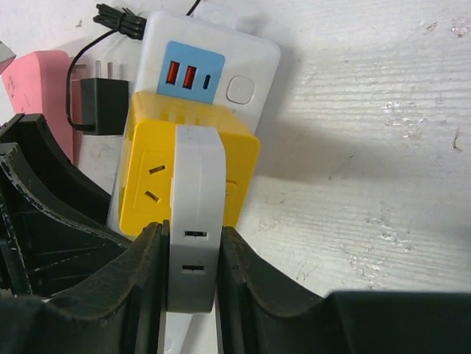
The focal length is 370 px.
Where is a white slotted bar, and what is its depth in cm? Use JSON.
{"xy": [197, 187], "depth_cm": 11.7}
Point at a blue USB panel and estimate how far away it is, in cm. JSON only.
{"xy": [187, 76], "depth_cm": 21.5}
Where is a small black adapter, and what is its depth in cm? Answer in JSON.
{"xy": [100, 106], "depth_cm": 30.8}
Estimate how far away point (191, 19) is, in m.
0.206
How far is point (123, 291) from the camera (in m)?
0.080
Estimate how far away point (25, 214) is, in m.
0.212
